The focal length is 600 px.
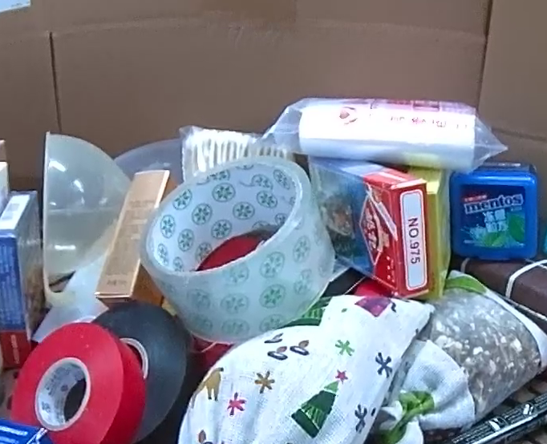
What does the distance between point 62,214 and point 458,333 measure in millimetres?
224

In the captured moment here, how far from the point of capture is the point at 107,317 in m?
0.31

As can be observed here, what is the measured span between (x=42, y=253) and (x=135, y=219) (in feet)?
0.24

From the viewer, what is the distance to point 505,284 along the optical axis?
1.137 ft

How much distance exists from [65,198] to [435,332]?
21.8 cm

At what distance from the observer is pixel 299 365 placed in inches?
9.30

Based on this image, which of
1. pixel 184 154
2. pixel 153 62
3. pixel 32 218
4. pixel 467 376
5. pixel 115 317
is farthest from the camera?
pixel 153 62

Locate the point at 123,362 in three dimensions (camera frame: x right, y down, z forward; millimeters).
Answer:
(-70, 62, 265)

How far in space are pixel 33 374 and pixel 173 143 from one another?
232 mm

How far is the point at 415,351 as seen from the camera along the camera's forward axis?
10.93 inches

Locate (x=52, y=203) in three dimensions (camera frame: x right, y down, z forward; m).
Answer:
(-0.124, -0.015, 0.324)

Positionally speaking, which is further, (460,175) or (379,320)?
(460,175)

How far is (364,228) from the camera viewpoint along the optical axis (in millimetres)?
318

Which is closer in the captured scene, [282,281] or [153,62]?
[282,281]

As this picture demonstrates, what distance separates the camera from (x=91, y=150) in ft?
1.17

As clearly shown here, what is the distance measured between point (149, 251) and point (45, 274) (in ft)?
0.25

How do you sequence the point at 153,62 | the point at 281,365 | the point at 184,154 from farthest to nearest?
the point at 153,62 > the point at 184,154 > the point at 281,365

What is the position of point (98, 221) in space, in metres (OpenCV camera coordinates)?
(-0.101, -0.004, 0.338)

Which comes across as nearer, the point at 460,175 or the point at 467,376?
the point at 467,376

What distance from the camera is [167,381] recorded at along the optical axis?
27.5cm

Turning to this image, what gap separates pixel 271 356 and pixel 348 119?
14.2 cm

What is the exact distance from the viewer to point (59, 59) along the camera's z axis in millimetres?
477

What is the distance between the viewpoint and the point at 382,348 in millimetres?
264
